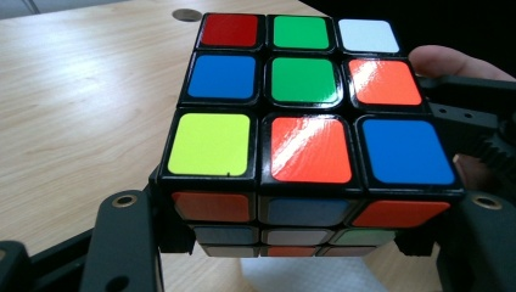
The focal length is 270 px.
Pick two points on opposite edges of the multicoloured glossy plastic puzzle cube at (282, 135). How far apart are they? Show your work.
Actual size ≈ 6.6 cm
Endpoints: (169, 135), (437, 135)
Size in the image = 437 - 169 = 268 px
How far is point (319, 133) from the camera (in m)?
0.064
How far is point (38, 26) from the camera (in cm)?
34.1
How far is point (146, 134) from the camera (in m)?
0.251
